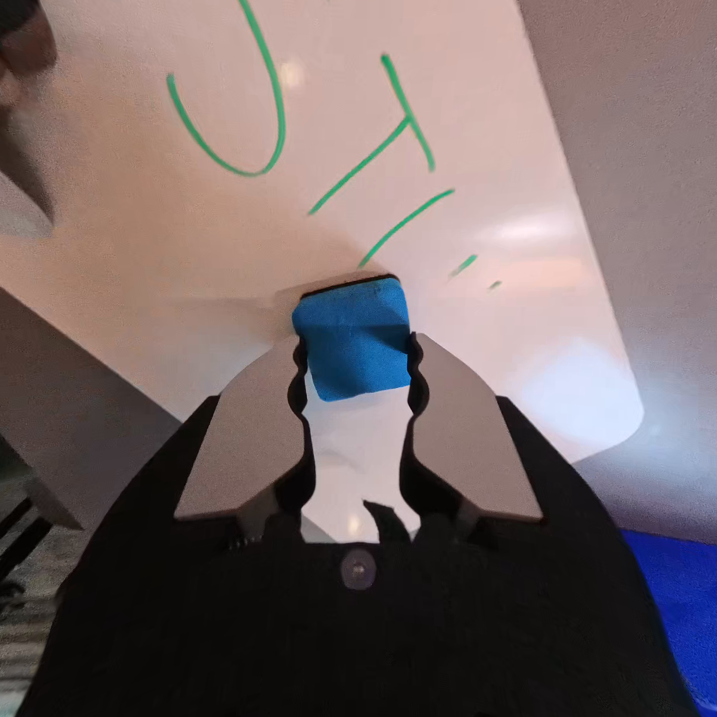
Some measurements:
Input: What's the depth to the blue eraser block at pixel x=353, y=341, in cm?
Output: 13 cm
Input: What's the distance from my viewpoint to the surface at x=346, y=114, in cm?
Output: 11 cm
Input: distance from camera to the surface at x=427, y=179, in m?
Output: 0.12 m
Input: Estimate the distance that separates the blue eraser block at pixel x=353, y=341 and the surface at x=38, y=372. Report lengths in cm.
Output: 17 cm
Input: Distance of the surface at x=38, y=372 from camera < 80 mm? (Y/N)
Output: N
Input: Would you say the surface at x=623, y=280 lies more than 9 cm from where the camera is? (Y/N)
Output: Y
